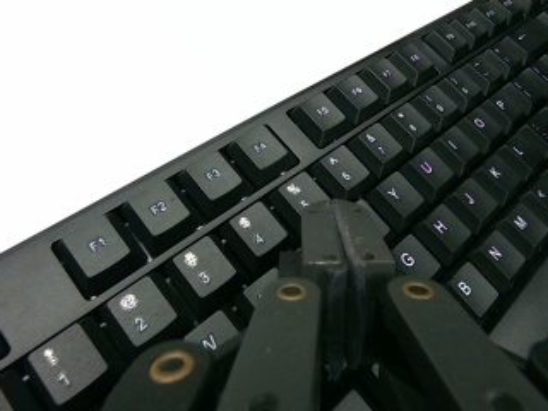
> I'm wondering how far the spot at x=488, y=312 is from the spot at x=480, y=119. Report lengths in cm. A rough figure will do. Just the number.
8
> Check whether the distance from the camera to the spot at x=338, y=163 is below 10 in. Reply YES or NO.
YES
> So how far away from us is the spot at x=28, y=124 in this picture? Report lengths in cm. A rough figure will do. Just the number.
14
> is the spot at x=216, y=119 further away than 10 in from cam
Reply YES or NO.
NO
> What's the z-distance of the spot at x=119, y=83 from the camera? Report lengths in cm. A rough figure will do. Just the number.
16
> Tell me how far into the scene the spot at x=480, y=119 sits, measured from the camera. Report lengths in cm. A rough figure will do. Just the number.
15
